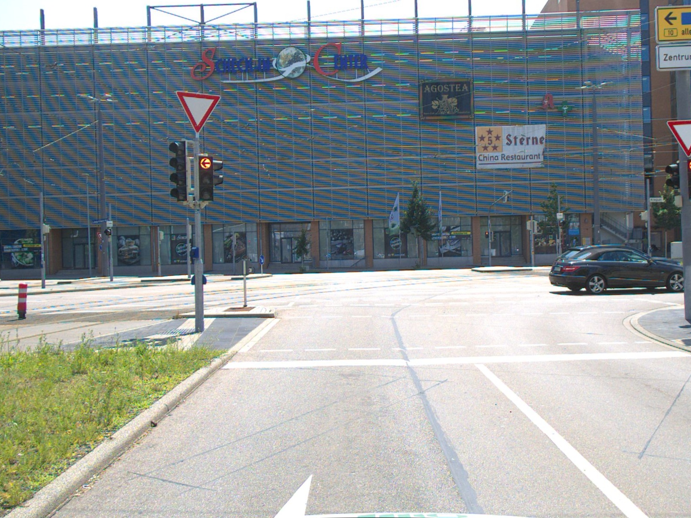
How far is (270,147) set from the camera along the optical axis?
2734 inches

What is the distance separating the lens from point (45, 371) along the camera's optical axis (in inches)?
329

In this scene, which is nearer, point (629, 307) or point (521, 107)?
point (629, 307)

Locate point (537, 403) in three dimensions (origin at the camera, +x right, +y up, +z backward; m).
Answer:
(1.97, -1.41, -7.06)

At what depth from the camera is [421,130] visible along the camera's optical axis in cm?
6863

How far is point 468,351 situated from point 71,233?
229ft

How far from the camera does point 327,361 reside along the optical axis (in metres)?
9.83

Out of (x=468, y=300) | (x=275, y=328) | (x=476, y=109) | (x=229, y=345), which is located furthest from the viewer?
(x=476, y=109)

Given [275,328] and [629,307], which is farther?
[629,307]

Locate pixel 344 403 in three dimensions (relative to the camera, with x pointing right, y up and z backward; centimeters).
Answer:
(0, -142, -721)

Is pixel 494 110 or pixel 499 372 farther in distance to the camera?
pixel 494 110

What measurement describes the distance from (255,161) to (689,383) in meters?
63.8

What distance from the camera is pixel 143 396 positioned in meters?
7.01

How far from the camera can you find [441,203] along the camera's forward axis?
6856 centimetres

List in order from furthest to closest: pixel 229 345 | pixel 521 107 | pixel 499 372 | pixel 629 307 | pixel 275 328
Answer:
pixel 521 107 → pixel 629 307 → pixel 275 328 → pixel 229 345 → pixel 499 372

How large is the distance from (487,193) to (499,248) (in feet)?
20.0

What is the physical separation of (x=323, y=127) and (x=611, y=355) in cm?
6098

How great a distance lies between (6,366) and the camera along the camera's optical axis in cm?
939

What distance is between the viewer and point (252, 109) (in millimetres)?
69511

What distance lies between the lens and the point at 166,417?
258 inches

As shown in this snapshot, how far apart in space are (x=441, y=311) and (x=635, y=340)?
240 inches

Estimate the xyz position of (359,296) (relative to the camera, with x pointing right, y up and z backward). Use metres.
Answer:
(0.47, -1.16, -22.37)

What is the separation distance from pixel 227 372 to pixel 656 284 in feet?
57.7
